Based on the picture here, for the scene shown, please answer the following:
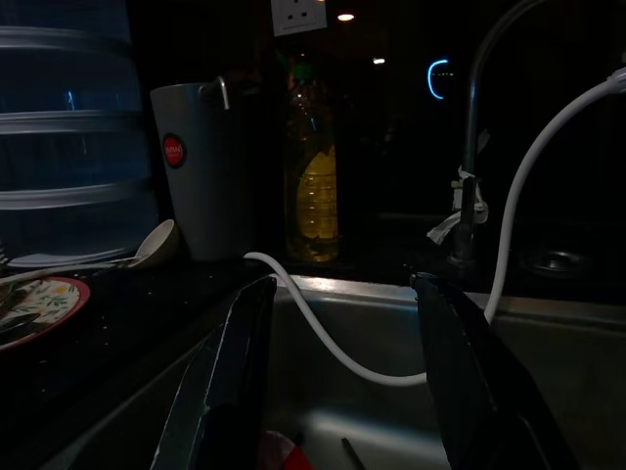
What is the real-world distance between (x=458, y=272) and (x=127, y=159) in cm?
50.7

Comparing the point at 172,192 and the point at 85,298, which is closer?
the point at 85,298

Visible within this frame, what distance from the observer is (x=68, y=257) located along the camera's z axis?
0.55 meters

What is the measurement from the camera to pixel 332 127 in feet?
1.68

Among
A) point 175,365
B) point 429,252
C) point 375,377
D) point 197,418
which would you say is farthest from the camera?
point 429,252

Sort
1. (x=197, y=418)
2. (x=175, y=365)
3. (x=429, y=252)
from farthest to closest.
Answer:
(x=429, y=252) > (x=175, y=365) > (x=197, y=418)

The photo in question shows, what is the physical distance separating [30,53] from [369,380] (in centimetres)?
57.9

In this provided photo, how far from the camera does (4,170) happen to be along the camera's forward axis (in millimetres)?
528

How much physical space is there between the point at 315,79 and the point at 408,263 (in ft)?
0.87

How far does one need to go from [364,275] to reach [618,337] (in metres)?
0.27

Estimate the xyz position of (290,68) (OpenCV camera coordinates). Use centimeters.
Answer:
(-2.9, -21.3, 52.3)

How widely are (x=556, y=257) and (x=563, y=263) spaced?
0.040 feet

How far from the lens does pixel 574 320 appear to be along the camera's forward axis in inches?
16.16

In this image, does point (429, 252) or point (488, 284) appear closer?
point (488, 284)

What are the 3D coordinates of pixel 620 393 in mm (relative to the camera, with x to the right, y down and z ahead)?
(311, 166, 399)

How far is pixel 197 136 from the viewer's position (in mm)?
505

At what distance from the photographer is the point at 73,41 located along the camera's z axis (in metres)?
0.50

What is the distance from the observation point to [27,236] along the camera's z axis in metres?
0.55

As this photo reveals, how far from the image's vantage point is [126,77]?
589 millimetres

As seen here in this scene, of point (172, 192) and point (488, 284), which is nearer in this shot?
point (488, 284)

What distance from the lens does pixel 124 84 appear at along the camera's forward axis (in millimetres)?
592

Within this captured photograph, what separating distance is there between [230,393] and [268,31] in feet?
1.85

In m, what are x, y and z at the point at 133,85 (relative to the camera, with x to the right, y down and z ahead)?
(-0.272, -0.217, 0.596)
